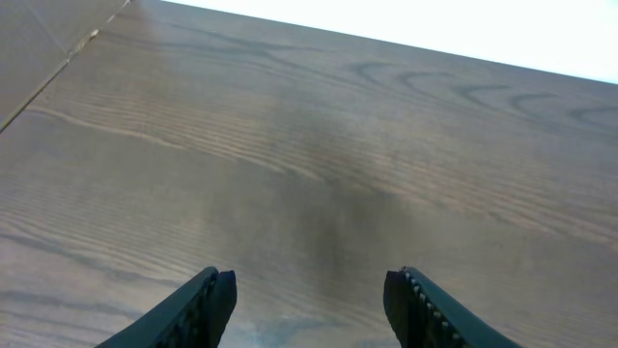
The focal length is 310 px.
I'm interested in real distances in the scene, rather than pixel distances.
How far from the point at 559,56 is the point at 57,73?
3.030ft

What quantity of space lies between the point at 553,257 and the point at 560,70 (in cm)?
39.0

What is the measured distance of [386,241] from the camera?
428 millimetres

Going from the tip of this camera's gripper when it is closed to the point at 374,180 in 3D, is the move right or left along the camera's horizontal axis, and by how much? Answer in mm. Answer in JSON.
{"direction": "right", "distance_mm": 95}

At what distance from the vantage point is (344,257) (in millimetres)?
415

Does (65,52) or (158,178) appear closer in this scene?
(158,178)

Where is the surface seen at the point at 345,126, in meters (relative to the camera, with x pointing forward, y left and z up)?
(0.526, -0.056, 0.081)

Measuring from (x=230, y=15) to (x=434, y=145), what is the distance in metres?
0.498

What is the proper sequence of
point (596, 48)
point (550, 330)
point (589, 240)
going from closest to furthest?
point (550, 330)
point (589, 240)
point (596, 48)

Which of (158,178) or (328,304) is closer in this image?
(328,304)

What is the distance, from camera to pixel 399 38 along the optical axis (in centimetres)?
62.7

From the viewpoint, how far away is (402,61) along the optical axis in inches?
24.02

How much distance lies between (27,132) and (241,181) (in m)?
0.361

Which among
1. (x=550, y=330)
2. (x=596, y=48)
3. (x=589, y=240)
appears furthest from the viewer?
(x=596, y=48)

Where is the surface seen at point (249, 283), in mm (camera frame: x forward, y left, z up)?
(395, 78, -138)

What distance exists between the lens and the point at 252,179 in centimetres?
46.9

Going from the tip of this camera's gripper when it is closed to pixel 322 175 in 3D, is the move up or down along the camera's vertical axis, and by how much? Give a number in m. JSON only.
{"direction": "up", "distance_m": 0.032}

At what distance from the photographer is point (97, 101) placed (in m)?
0.536

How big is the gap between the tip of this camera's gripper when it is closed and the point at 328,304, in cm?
31.8

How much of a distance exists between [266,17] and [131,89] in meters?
0.308

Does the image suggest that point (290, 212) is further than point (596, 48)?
No

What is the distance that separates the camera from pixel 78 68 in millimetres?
573

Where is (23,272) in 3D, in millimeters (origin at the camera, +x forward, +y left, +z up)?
(391, 363, -123)

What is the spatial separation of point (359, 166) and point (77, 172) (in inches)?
16.72

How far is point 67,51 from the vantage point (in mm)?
568

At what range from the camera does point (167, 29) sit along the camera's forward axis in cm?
63.8

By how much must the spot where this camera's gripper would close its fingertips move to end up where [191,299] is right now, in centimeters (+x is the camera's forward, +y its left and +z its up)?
(-2.4, 2.6, 0.5)
